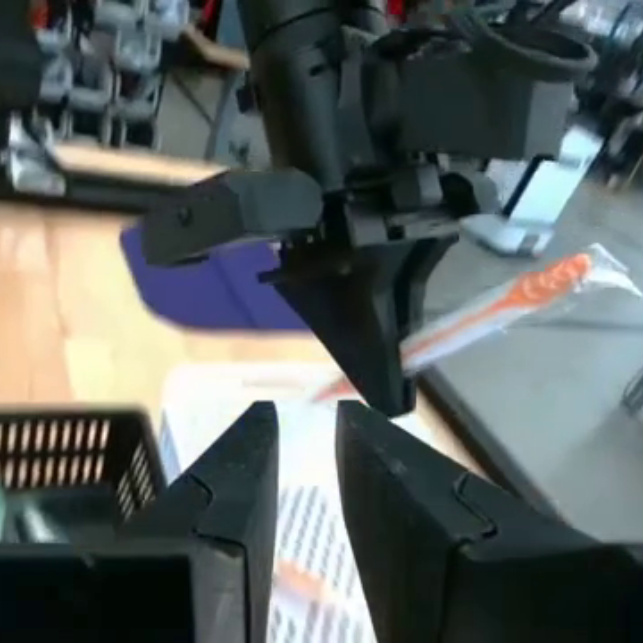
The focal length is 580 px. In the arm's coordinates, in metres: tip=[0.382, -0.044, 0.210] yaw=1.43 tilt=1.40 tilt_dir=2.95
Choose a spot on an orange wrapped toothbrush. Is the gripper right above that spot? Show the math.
Orange wrapped toothbrush: pixel (509, 300)
Going straight down, the gripper lands: below the picture
Offset right in the picture ~ 0.081 m
Offset up in the picture ~ 0.086 m
Picture right, in the arm's axes = (cos(yaw), sin(yaw)) = (cos(1.43), sin(1.43)) = (0.140, 0.990)
Picture up, in the arm's axes = (-sin(yaw), cos(yaw)) = (-0.990, 0.140)
Move = offset right * picture right + offset up * picture up = 0.081 * (0.140, 0.990) + 0.086 * (-0.990, 0.140) = (-0.074, 0.092) m
Target = tip + move = (0.382, -0.044) + (-0.074, 0.092) = (0.308, 0.048) m
Distance to move = sqrt((-0.074)**2 + 0.092**2) = 0.118 m
Lined up (within 0.02 m)? 0.118 >= 0.02, so no
